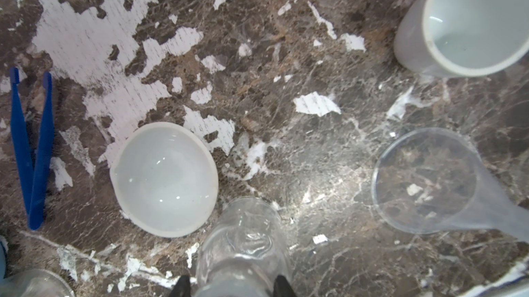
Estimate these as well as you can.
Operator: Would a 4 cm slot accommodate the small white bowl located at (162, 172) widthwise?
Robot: no
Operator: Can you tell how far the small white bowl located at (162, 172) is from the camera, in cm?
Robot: Close to 14.5 cm.
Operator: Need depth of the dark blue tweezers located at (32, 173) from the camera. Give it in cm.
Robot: I'd say 16.7 cm.
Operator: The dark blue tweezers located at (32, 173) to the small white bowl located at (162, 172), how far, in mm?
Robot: Around 104 mm, point to point.
